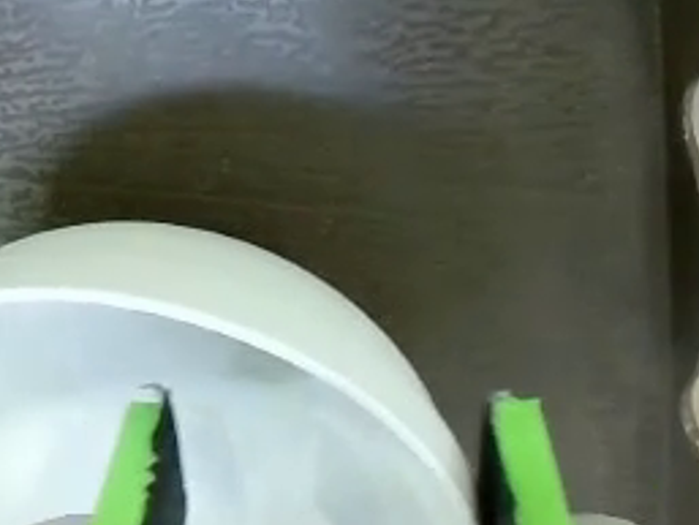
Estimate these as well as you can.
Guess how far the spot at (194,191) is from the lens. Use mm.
Approx. 175 mm
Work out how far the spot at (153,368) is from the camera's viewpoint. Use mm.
Approx. 178 mm
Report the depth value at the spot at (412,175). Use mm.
Approx. 170 mm
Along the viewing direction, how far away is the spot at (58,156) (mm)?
Approx. 173 mm
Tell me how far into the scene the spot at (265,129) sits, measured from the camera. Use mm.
Approx. 167 mm
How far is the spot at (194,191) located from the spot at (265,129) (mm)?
Approx. 18 mm
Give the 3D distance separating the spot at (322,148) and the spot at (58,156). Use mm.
Approx. 48 mm
